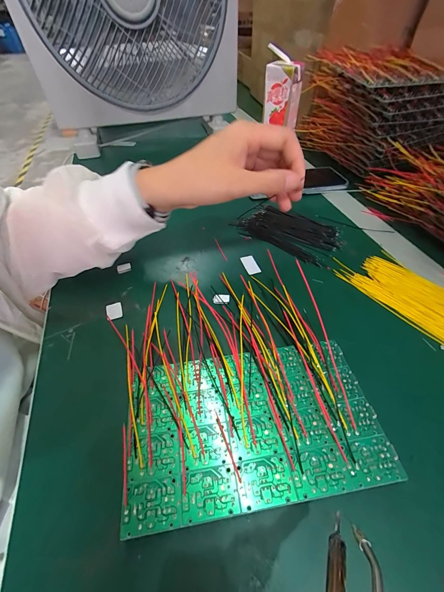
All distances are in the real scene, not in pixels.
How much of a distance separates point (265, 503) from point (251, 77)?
1.116m

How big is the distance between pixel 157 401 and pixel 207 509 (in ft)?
0.245

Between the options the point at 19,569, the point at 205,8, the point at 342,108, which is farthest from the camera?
the point at 205,8

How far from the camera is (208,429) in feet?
0.599

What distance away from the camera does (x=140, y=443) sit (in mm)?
177

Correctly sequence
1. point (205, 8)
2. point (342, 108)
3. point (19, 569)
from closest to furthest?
point (19, 569)
point (342, 108)
point (205, 8)

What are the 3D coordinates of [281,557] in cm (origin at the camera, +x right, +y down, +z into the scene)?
(3.4, 15.2, 15.1)

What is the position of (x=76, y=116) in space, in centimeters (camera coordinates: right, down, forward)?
(-28.2, -34.8, 50.2)

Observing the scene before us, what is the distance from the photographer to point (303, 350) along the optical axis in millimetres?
218

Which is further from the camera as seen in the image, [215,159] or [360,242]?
[360,242]

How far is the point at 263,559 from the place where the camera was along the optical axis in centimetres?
15.0

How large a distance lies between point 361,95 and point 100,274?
1.410 feet

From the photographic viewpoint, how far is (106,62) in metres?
0.500

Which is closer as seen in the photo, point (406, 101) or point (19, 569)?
point (19, 569)

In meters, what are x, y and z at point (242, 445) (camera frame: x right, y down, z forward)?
(0.014, 0.101, 0.176)

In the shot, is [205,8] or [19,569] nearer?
[19,569]

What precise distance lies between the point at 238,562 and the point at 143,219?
0.249 metres

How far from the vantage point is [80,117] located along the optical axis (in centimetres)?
50.4

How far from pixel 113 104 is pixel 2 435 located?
21.73 inches

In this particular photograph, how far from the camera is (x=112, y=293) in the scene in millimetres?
290

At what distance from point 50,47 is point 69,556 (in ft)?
2.153

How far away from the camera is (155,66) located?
22.33 inches

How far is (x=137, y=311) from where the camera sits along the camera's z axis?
0.269 meters
